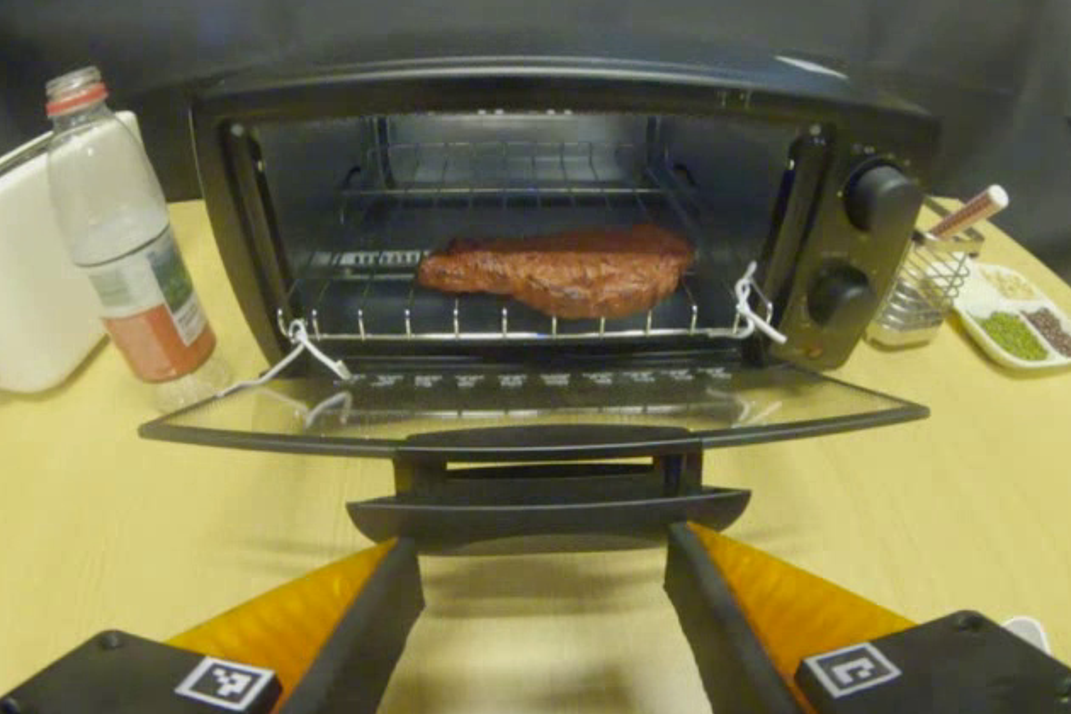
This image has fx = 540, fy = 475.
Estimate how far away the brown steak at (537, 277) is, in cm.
34.5
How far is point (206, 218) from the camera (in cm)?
51.8
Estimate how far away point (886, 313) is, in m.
0.34
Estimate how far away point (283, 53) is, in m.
0.46
